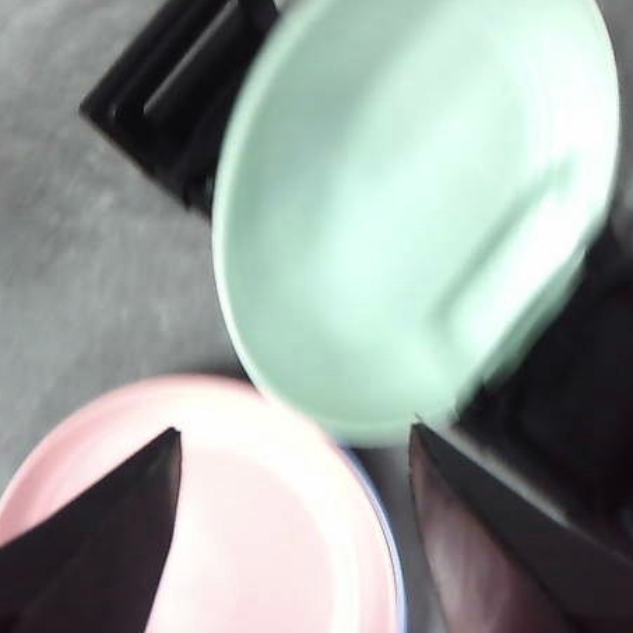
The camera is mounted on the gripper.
Which image direction, right or left, takes a centred tool away from the green plate at 421,200?
=> left
If the image were rotated a full 360 degrees, which side would the green plate at 421,200 be on, left or right?
=> right
